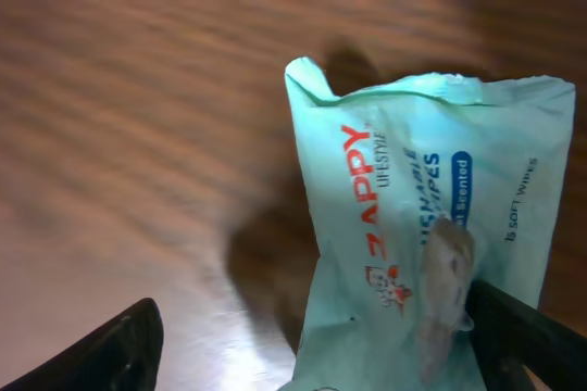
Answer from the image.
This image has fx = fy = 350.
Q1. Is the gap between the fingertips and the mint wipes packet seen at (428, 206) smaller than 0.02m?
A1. No.

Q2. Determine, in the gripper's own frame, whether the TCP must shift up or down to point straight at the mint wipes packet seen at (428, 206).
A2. Up.

